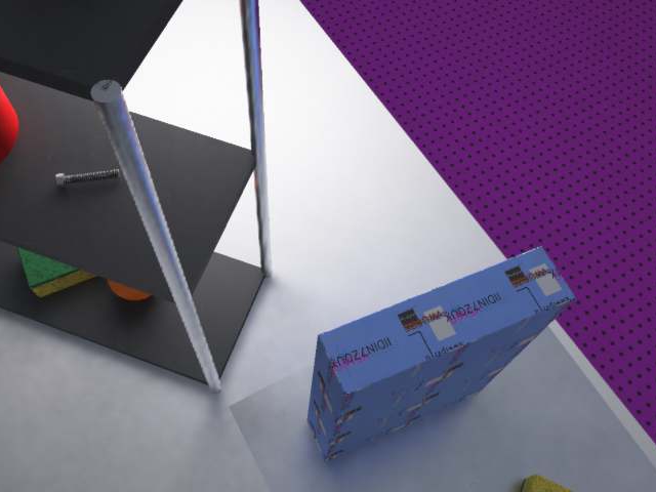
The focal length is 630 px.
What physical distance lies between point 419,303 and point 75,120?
366mm

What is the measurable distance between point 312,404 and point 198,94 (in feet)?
1.744

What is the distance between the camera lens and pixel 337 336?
1.563 feet

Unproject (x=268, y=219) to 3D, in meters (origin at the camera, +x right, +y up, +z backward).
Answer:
(-0.066, 0.029, -0.692)

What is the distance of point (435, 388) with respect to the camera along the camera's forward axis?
597 mm

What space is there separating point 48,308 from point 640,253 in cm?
148.4

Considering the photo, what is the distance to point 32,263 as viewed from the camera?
0.759 m

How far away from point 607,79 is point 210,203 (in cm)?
177.5

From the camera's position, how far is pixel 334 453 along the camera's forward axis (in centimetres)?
68.8

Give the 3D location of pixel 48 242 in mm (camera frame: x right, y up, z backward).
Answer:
(-238, 3, -533)

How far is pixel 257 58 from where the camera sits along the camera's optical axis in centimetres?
47.6

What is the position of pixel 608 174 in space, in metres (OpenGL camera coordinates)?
(0.791, 0.201, -1.799)

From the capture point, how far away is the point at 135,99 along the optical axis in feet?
3.096

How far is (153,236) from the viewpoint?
1.317 ft

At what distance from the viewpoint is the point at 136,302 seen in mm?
780

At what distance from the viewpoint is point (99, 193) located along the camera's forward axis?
558 mm
